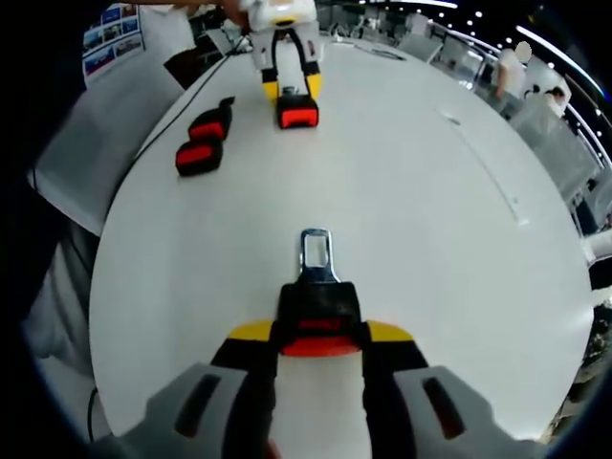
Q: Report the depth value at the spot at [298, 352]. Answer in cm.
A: Looks like 10.2 centimeters.
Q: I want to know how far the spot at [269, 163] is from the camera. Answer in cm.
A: Roughly 20.0 centimeters.
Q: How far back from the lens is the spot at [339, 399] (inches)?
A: It's 4.0 inches away.
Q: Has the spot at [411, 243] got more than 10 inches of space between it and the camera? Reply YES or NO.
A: NO.
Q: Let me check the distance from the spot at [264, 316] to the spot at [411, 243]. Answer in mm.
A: Straight line: 133 millimeters.
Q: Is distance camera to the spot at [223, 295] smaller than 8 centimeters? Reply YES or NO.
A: NO.
